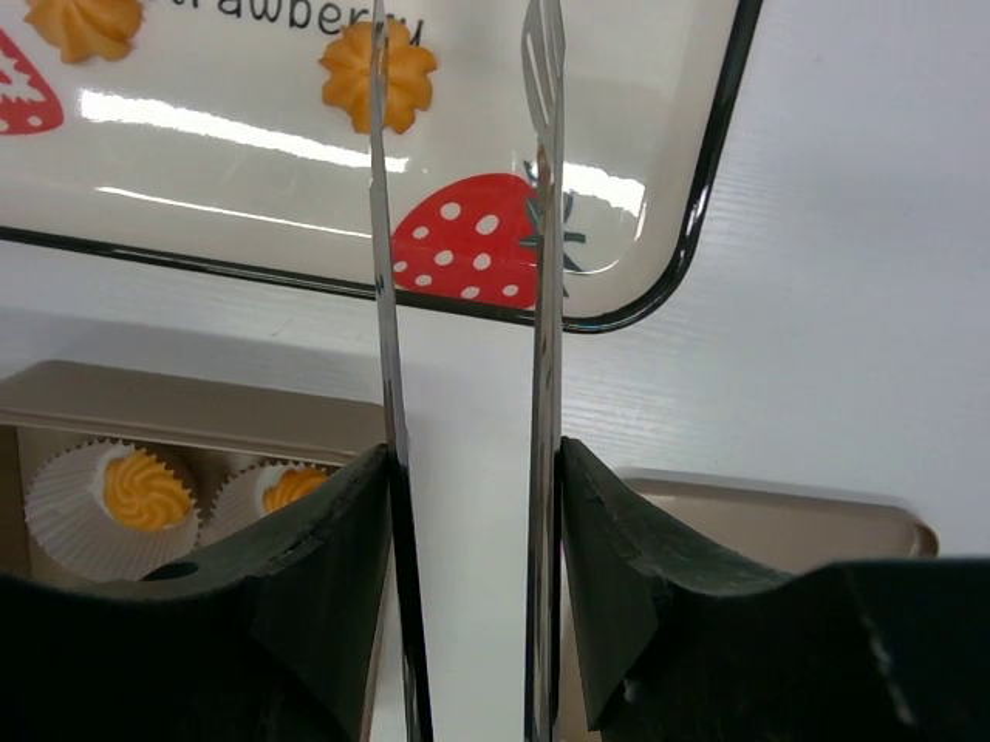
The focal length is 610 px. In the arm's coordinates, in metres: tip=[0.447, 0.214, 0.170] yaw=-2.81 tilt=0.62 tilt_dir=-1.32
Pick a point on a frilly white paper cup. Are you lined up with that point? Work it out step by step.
Frilly white paper cup: pixel (70, 521)
Where the gripper would land if lowered straight down: (470, 341)
Gap right in the image ≈ -0.188 m
Gap up in the image ≈ -0.079 m
Image right, in the arm's axes = (cos(yaw), sin(yaw)) = (cos(-2.81), sin(-2.81)) = (-0.946, -0.326)
Image up, in the arm's axes = (-sin(yaw), cos(yaw)) = (0.326, -0.946)
Move = gap right × image right + gap up × image up = -0.188 × (-0.946, -0.326) + (-0.079) × (0.326, -0.946) = (0.152, 0.136) m
New position = tip + move = (0.447, 0.214) + (0.152, 0.136) = (0.599, 0.350) m
Distance to move = √(0.152² + 0.136²) = 0.204 m
Lined up (within 0.02 m)? 0.204 ≥ 0.02, so no
